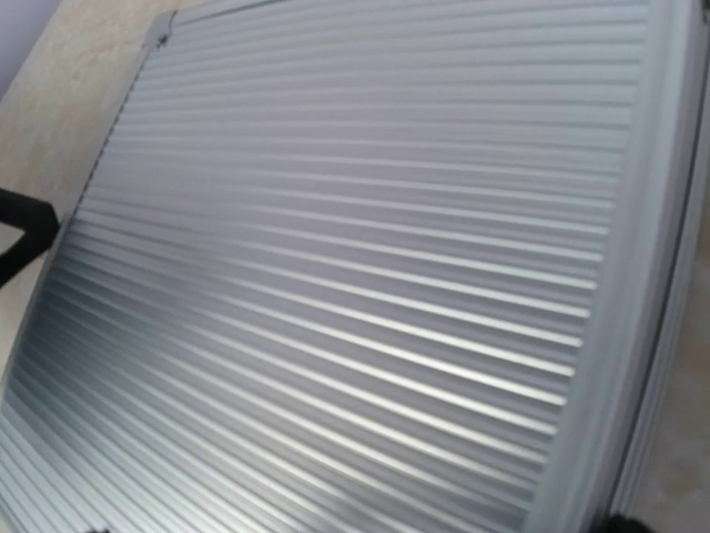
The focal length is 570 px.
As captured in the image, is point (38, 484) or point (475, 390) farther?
point (38, 484)

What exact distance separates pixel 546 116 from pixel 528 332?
5.3cm

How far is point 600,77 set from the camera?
126mm

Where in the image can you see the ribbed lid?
(355, 267)

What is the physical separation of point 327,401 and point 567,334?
0.059 metres

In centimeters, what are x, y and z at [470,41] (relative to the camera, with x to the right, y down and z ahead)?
(3.4, -6.3, 15.1)

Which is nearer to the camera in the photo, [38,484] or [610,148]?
[610,148]

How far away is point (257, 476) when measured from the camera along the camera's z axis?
0.459 feet

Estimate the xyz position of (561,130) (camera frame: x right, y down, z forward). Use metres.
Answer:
(0.050, -0.032, 0.127)

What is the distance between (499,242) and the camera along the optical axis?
0.126 meters

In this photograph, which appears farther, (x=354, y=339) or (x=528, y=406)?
(x=354, y=339)

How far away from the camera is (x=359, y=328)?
0.456 ft

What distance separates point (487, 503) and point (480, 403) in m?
0.021

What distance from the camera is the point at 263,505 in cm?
13.6

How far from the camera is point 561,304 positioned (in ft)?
0.375

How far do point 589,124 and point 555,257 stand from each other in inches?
1.31

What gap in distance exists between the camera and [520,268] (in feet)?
0.399

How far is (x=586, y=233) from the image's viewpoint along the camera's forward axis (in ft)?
0.381
